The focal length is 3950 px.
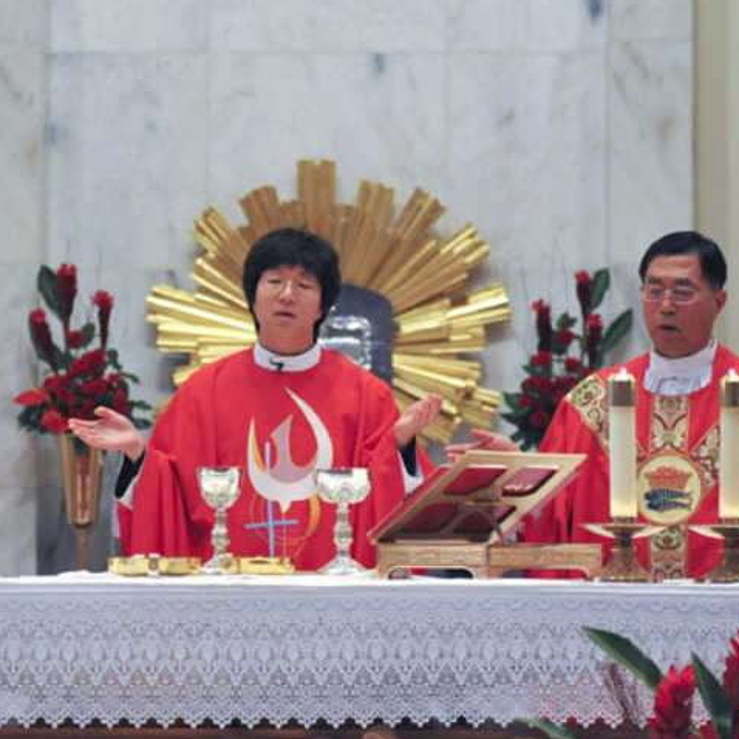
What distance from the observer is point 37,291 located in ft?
47.2

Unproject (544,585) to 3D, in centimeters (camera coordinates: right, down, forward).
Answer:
(33, 40, 741)

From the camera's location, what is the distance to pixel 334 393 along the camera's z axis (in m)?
11.0

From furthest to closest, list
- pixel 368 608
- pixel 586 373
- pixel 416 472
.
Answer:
pixel 586 373 > pixel 416 472 > pixel 368 608

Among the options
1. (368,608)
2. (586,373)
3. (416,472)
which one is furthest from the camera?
(586,373)

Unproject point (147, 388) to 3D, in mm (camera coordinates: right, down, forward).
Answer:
(-819, 71, 14566)

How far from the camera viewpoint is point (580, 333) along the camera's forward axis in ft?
46.9

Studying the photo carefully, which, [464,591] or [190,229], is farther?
[190,229]

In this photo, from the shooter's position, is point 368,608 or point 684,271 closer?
point 368,608

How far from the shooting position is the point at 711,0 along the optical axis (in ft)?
48.8

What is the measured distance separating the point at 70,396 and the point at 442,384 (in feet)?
5.29

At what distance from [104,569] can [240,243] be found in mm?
1314

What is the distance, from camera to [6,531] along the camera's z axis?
1422 cm

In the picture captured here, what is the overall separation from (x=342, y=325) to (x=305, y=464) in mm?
3631

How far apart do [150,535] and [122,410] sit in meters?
3.88

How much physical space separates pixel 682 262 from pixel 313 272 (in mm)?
1187

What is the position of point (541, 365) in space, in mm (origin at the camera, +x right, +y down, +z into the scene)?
(602, -14, 13798)

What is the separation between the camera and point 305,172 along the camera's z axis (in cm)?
1466

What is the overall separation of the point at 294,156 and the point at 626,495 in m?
7.14

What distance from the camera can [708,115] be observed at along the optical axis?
14.9 metres

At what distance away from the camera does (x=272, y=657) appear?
727cm

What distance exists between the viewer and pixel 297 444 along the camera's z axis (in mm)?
10704

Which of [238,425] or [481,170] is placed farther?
[481,170]
